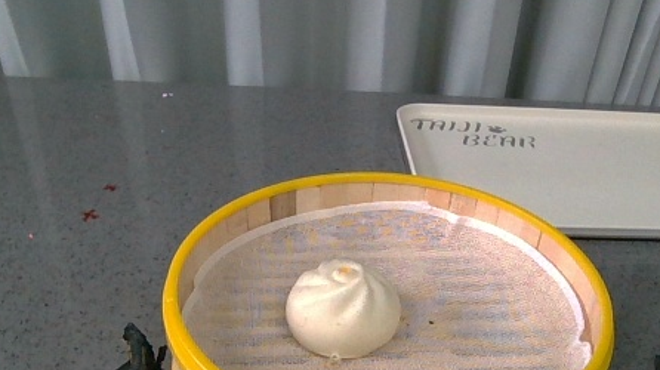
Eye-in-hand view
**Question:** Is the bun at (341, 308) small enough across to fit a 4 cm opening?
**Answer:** Nope.

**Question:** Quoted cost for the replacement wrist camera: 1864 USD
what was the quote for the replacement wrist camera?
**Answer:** 1864 USD

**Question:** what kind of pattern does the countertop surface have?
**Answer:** Fine speckles

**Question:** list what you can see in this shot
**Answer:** A white bun, a cloth-lined round basket with a yellow rim, a pale tray, a grey counter and a pale pleated backdrop.

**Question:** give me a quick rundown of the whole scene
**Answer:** A round basket with a yellow rim sits on a dark counter in the foreground, lined with a pale cloth and holding some food. A light rectangular tray with lettering lies behind it to the right. Pale, curtain-like folds run along the back.

